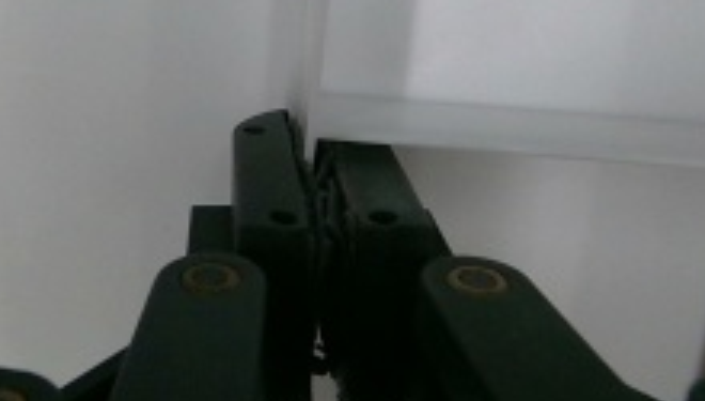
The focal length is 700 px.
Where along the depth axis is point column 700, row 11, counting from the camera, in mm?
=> 154 mm
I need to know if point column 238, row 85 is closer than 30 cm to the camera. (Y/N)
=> Y
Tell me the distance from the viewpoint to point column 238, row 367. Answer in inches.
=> 2.3 in
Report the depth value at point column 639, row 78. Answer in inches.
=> 5.8 in
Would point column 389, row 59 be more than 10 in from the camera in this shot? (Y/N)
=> N
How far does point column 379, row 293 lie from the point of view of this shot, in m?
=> 0.081 m
